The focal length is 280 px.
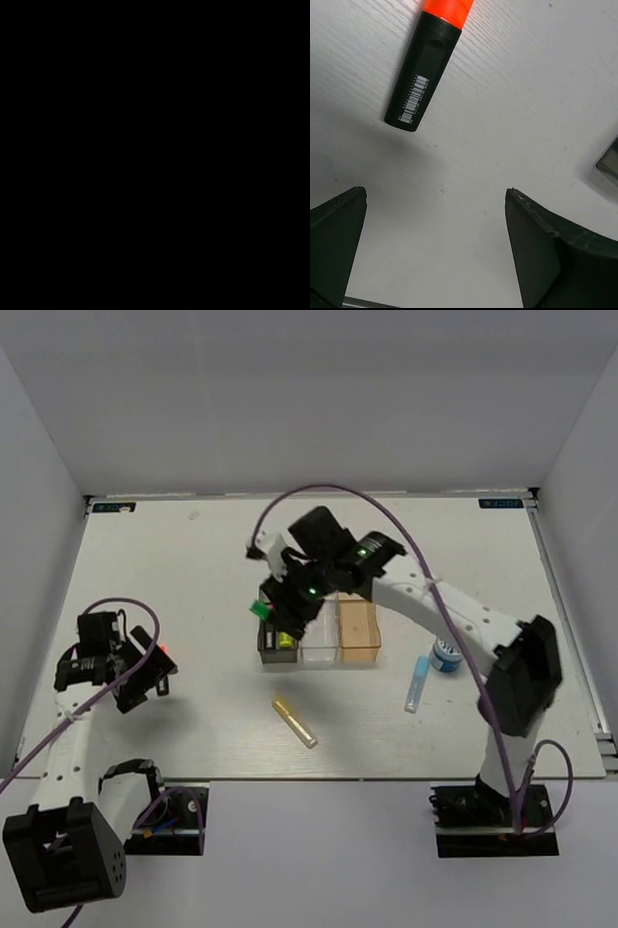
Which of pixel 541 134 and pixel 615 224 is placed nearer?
pixel 541 134

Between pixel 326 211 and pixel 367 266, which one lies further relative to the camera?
pixel 367 266

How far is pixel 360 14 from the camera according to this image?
163mm

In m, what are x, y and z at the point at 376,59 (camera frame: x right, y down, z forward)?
(-0.055, -0.059, 0.177)

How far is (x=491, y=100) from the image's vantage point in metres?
0.221

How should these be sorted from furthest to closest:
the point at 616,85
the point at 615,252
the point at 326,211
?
the point at 616,85 > the point at 326,211 > the point at 615,252

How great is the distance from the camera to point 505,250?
30.4 cm

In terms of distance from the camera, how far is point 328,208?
0.106m

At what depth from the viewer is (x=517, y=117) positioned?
0.237 metres

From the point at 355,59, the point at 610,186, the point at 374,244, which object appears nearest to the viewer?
the point at 355,59

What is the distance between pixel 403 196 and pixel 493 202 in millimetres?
88

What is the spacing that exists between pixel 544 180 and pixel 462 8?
176mm

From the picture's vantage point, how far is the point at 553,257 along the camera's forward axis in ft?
0.271

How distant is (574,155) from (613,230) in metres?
0.152

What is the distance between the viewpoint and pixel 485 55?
20.4 centimetres

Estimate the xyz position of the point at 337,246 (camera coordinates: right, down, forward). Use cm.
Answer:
(-5.0, 3.7, 10.8)

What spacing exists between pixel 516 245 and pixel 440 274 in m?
0.183

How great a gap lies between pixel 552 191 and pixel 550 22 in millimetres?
159

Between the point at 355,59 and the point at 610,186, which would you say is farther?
the point at 610,186

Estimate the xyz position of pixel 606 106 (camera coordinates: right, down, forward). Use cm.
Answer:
(13.1, -4.4, 27.1)

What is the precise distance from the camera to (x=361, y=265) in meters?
0.240

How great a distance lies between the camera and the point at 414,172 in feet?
0.726

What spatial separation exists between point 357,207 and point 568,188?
231 millimetres
